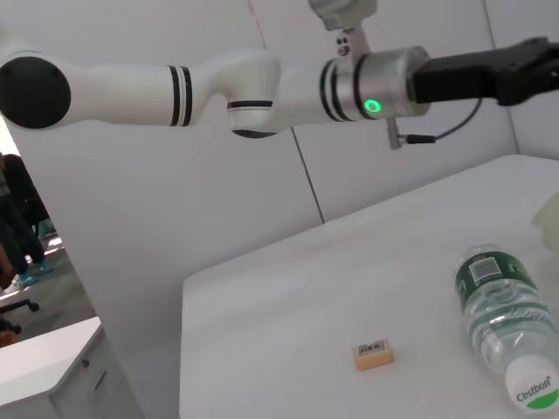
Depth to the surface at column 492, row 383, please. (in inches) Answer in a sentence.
The camera sees the surface at column 492, row 383 at a depth of 15.3 inches.
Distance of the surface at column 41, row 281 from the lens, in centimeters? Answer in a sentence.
The surface at column 41, row 281 sits 355.7 centimeters from the camera.
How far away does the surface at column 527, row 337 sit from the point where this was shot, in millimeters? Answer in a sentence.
From the lens, the surface at column 527, row 337 is about 351 millimeters away.
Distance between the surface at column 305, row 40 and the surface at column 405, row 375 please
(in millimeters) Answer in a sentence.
The 3D distance between the surface at column 305, row 40 and the surface at column 405, row 375 comes to 573 millimeters.
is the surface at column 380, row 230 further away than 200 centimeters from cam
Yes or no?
no
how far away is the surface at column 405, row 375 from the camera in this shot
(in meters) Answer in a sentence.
The distance between the lens and the surface at column 405, row 375 is 0.430 meters.
